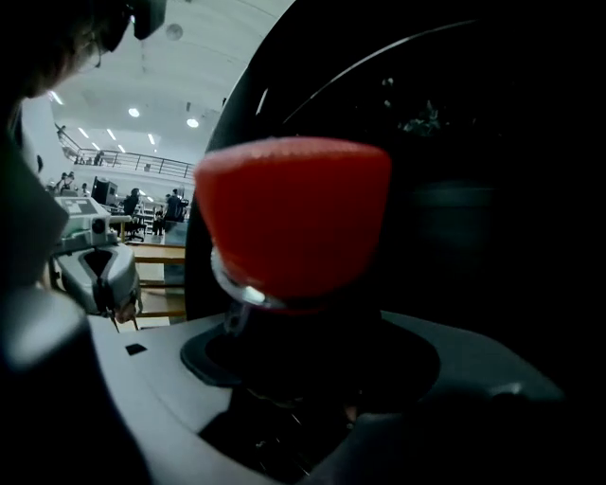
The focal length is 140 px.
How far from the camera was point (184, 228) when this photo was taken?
65.2 centimetres

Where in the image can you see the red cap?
(294, 219)

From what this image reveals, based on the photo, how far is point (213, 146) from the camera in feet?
0.43
